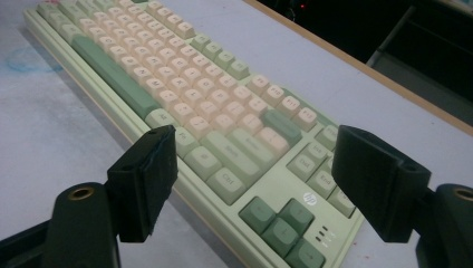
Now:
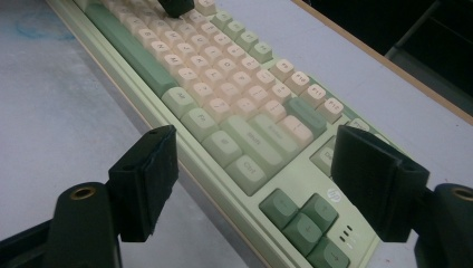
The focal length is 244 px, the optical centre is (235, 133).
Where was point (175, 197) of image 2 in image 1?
[161, 211]
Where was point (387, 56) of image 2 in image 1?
[370, 61]
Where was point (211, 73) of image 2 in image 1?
[191, 93]
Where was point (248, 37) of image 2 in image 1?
[225, 56]
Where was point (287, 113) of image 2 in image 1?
[263, 125]
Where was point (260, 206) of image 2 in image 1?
[239, 213]
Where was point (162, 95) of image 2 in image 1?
[145, 117]
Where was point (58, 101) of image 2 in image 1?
[48, 129]
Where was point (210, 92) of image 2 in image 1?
[190, 111]
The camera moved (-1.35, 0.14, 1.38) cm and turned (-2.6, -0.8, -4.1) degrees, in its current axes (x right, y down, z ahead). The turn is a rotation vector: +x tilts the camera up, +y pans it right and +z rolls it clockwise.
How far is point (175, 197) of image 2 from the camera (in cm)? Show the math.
In image 1: (161, 211)
Lens distortion: small
Without the rotation = (161, 211) rotated by (2.6, 0.8, 4.1) degrees = (161, 193)
Disparity in x = 161 - 175 = -14 px
Pixels from centre = 161 - 235 = -74 px
Depth = (focal length · move right - pixels from centre · move ahead) / disparity = (244 · (-1.35) - (-74) · 1.38) / (-14) = (-329.4 - (-102.12)) / (-14) = -227.28 / (-14) = 16.2 cm
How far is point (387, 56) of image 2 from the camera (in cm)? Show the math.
In image 1: (370, 61)
Lens distortion: small
Without the rotation = (370, 61) rotated by (2.6, 0.8, 4.1) degrees = (382, 58)
Disparity in x = 382 - 387 = -5 px, too small to triangulate
Depth ≈ 144.0 cm
